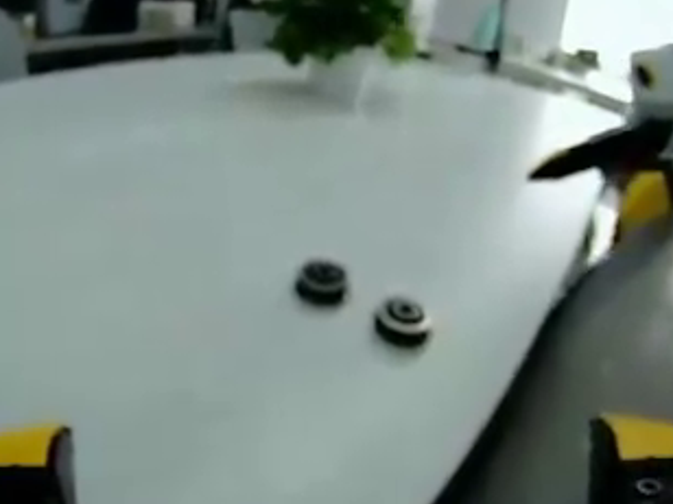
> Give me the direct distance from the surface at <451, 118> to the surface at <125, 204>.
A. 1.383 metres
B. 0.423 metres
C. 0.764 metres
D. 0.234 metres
C
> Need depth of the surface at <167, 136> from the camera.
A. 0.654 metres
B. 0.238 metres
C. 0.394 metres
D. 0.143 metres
A
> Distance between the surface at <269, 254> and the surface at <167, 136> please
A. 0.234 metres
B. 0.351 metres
B
